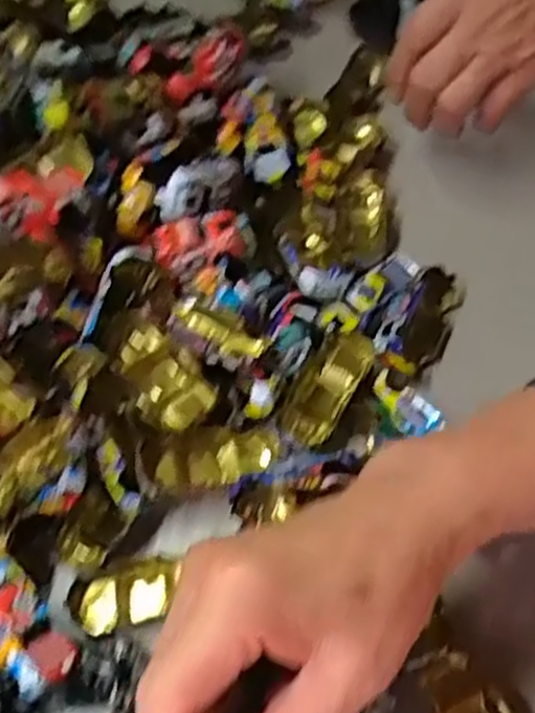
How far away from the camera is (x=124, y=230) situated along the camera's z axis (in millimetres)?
420

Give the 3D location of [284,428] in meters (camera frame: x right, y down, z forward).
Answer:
(0.008, 0.035, 0.392)

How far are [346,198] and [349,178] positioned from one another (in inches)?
0.43

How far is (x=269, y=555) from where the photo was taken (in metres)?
0.245

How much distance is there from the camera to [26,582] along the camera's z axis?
34.0 centimetres

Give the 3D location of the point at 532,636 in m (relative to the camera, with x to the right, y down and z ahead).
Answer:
(0.115, 0.121, 0.337)

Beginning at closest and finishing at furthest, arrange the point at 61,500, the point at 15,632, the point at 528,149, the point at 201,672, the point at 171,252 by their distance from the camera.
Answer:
1. the point at 201,672
2. the point at 15,632
3. the point at 61,500
4. the point at 171,252
5. the point at 528,149

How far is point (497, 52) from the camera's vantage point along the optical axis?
0.447 metres

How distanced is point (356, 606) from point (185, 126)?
30.6cm

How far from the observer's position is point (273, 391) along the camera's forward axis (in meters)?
0.399

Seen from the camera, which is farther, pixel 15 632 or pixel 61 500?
pixel 61 500

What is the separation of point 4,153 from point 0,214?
0.049 metres

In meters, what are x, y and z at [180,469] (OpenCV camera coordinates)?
(-0.042, 0.055, 0.393)

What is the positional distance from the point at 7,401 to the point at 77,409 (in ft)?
0.119

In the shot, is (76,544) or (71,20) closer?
(76,544)

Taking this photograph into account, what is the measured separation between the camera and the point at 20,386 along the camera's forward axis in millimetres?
393

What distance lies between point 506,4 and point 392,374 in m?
0.192

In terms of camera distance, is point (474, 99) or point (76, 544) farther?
point (474, 99)

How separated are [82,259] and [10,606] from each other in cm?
16.6

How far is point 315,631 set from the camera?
244 millimetres

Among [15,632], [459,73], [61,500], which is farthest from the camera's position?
[459,73]

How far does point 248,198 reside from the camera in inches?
18.79

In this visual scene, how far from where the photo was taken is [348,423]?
39.7cm
